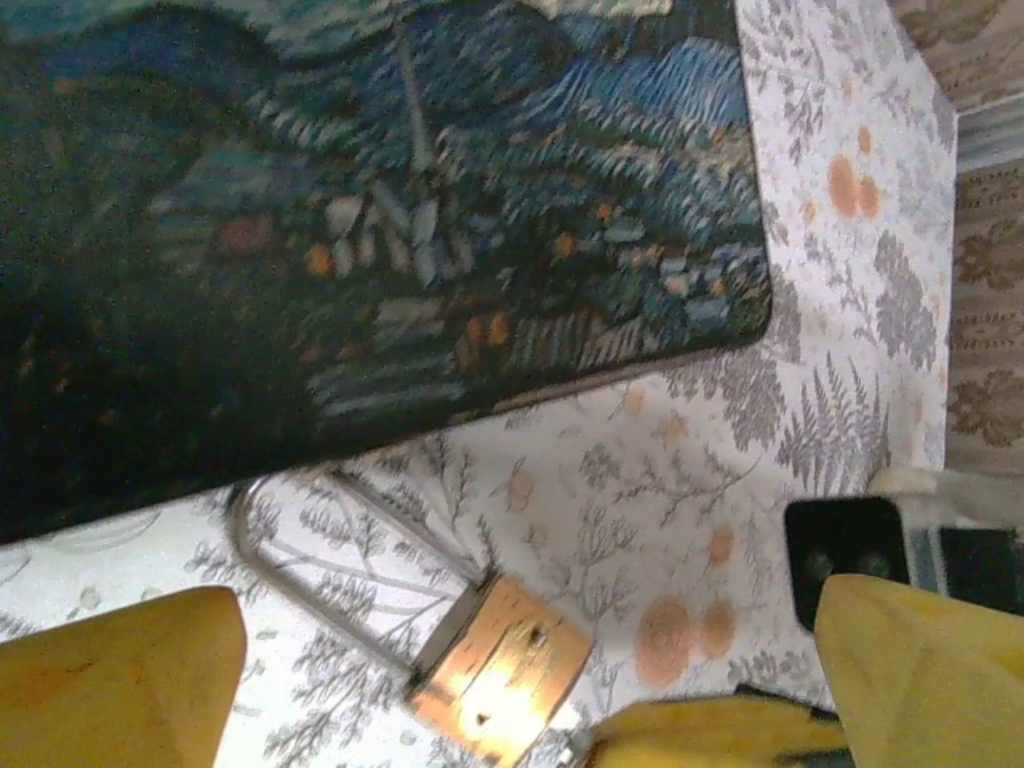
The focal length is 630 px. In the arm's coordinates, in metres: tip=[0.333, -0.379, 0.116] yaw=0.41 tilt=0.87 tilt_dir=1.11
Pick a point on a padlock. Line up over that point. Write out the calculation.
Padlock: pixel (500, 669)
Spot straight below the gripper: (284, 534)
Offset right in the image ~ 0.012 m
Offset up in the image ~ -0.017 m
Image right, in the arm's axes = (cos(yaw), sin(yaw)) = (cos(0.41), sin(0.41)) = (0.917, 0.399)
Image up, in the arm's axes = (-sin(yaw), cos(yaw)) = (-0.399, 0.917)
Move = offset right * image right + offset up * image up = 0.012 * (0.917, 0.399) + (-0.017) * (-0.399, 0.917) = (0.018, -0.011) m
New position = tip + move = (0.333, -0.379) + (0.018, -0.011) = (0.351, -0.390) m
Distance to move = sqrt(0.018**2 + (-0.011)**2) = 0.021 m
Lined up before moving (within 0.02 m)? 0.021 >= 0.02, so no
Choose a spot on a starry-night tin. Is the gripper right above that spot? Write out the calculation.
Starry-night tin: pixel (400, 208)
Spot straight below the gripper: (284, 534)
Offset right in the image ~ -0.015 m (as if seen from straight overhead; perspective puts the point's pixel right of the landing spot)
Offset up in the image ~ 0.062 m
Image right, in the arm's axes = (cos(yaw), sin(yaw)) = (cos(0.41), sin(0.41)) = (0.917, 0.399)
Image up, in the arm's axes = (-sin(yaw), cos(yaw)) = (-0.399, 0.917)
Move = offset right * image right + offset up * image up = -0.015 * (0.917, 0.399) + 0.062 * (-0.399, 0.917) = (-0.038, 0.051) m
New position = tip + move = (0.333, -0.379) + (-0.038, 0.051) = (0.295, -0.328) m
Distance to move = sqrt((-0.038)**2 + 0.051**2) = 0.064 m
Lined up (within 0.02 m)? 0.064 >= 0.02, so no
